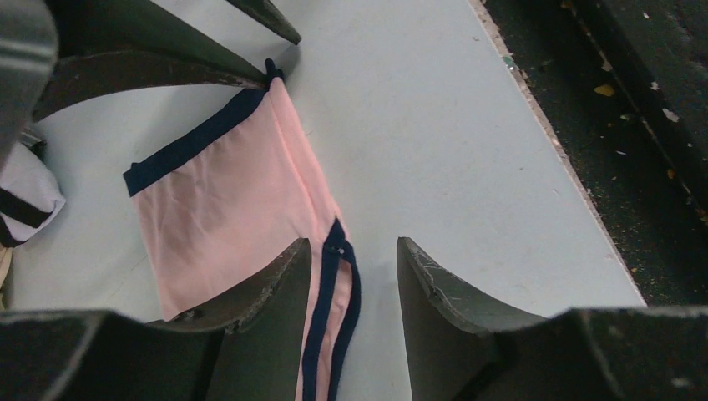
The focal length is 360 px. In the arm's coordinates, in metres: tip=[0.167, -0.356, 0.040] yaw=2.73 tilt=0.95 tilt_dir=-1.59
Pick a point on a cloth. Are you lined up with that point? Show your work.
Cloth: pixel (230, 191)
Where the gripper would land if lowered straight down: (381, 238)
Gap right in the image ~ -0.092 m
Gap up in the image ~ 0.024 m
Image right, in the arm's axes = (cos(yaw), sin(yaw)) = (cos(2.73), sin(2.73)) = (-0.916, 0.400)
Image up, in the arm's axes = (-sin(yaw), cos(yaw)) = (-0.400, -0.916)
Move = gap right * image right + gap up * image up = -0.092 * (-0.916, 0.400) + 0.024 * (-0.400, -0.916) = (0.075, -0.059) m
New position = tip + move = (0.167, -0.356) + (0.075, -0.059) = (0.242, -0.415) m
Distance to move = sqrt(0.075**2 + (-0.059)**2) = 0.095 m
Lined up (within 0.02 m)? 0.095 >= 0.02, so no
